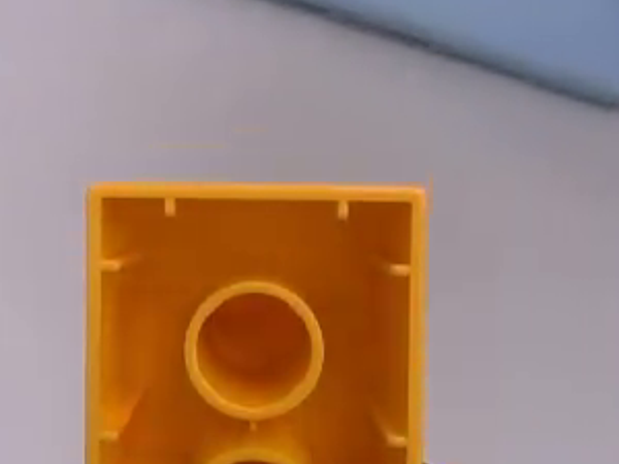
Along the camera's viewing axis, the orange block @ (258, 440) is 8.4 cm out.
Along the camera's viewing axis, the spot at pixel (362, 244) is 8.8 cm out.
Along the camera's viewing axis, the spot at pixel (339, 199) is 8.4 cm out.
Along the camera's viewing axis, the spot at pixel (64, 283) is 31.5 cm out.
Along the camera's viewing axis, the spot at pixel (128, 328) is 8.8 cm out.
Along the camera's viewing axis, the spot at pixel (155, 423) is 9.1 cm out.
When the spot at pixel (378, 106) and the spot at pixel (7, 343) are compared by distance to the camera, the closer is the spot at pixel (7, 343).
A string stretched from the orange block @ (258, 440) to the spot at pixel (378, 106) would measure 36.3 cm.
